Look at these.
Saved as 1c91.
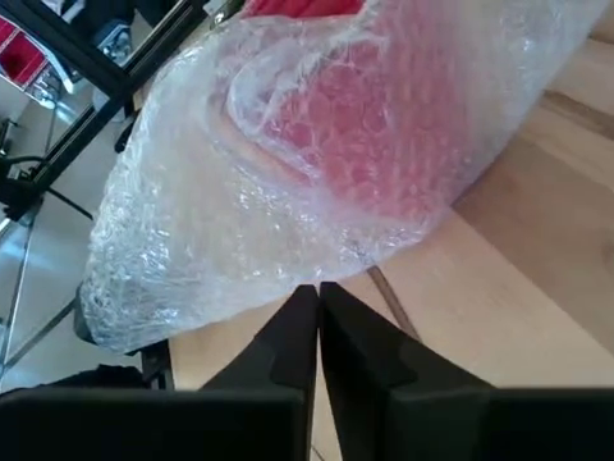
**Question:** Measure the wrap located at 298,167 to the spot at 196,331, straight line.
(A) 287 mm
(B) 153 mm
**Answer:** B

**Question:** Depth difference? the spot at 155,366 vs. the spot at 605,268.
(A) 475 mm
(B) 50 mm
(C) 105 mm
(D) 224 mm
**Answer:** C

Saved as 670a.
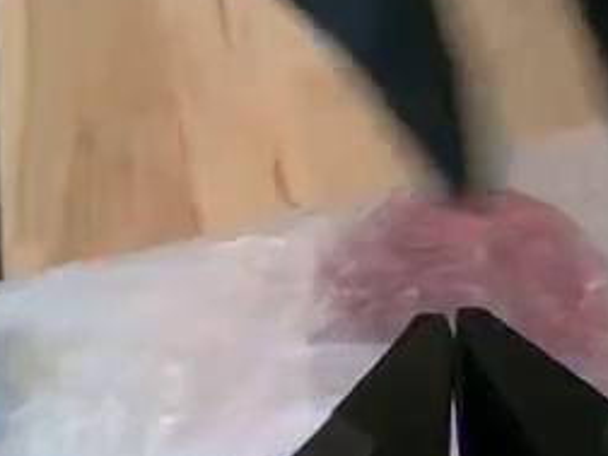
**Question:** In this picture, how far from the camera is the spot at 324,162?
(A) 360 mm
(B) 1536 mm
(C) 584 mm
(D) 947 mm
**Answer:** A

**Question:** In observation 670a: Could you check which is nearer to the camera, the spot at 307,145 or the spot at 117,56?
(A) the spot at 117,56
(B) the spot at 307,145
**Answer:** B

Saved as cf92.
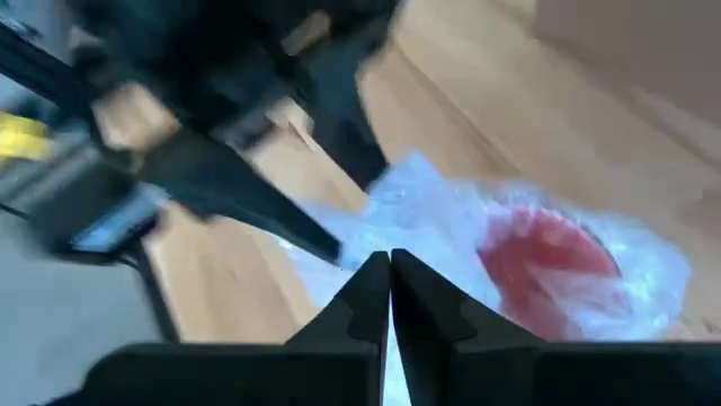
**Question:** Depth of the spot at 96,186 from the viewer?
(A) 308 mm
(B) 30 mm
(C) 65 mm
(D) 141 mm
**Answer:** D

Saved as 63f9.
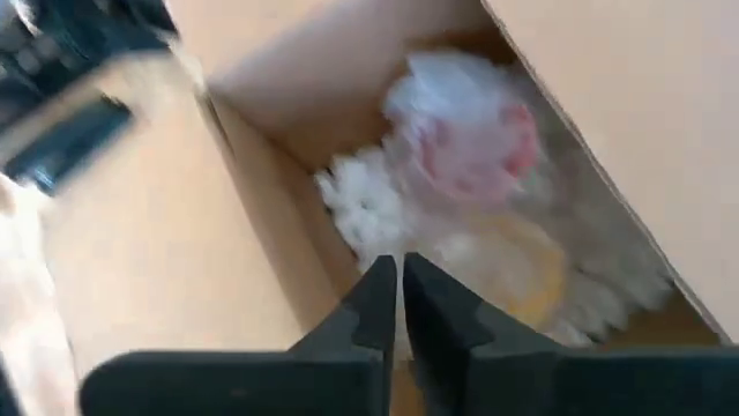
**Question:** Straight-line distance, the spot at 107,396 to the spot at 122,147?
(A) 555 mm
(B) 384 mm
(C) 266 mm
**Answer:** A

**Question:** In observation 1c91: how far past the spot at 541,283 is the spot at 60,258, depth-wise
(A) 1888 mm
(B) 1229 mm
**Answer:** A

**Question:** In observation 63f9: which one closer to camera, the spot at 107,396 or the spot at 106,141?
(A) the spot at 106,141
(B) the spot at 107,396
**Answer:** B

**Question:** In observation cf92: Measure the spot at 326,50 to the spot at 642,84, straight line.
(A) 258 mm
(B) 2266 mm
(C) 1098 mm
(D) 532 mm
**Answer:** A

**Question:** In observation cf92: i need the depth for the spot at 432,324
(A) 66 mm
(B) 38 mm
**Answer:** A

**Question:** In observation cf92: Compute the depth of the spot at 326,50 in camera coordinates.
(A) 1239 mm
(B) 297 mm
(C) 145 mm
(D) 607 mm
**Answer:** C

